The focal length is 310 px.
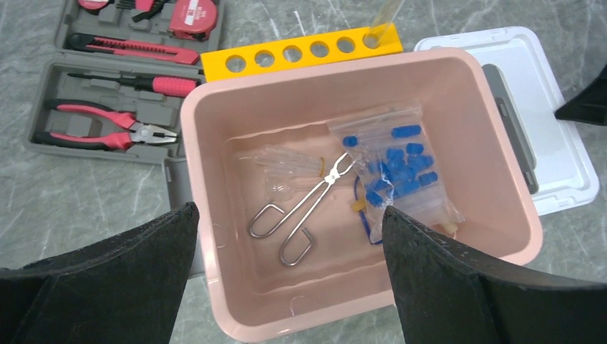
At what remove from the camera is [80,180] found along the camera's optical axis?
374mm

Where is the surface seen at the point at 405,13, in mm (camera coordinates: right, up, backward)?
(163, 253, -485)

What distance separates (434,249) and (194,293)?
339 mm

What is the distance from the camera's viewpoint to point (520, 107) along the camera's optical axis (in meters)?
0.454

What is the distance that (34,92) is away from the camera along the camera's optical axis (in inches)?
15.39

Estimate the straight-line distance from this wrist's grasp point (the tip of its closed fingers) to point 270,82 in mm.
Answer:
160

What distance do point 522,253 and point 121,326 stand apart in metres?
0.302

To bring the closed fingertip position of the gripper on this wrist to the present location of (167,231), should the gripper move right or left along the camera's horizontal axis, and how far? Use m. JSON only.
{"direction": "left", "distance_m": 0.044}

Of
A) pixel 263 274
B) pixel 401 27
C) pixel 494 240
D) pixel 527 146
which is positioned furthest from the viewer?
pixel 401 27

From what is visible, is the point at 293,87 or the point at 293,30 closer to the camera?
the point at 293,87

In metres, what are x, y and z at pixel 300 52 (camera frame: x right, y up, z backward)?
(-0.002, 0.137, -0.349)

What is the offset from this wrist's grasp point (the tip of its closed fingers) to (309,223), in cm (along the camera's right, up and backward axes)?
(1.5, -4.5, -24.6)

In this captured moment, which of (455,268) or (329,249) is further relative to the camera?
(329,249)

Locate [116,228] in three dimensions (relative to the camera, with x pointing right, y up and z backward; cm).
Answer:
(-22.3, -6.5, -36.7)

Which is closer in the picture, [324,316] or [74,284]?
[74,284]

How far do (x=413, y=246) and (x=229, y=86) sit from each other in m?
0.216

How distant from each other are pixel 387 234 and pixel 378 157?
0.214 m

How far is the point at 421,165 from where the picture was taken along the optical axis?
0.337m

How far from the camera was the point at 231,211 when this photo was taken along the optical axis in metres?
0.356

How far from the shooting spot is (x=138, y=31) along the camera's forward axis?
41.4 cm

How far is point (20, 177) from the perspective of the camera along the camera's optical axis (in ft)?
1.203

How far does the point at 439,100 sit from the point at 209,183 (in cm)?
27.1

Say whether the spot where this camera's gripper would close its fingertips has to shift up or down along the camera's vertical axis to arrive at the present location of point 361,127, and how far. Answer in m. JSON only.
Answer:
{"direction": "up", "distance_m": 0.070}

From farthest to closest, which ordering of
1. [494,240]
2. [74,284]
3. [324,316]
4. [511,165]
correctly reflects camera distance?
[494,240], [511,165], [324,316], [74,284]

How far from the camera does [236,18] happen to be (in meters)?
0.448

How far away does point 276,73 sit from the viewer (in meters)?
0.277

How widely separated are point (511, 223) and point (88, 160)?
47.7cm
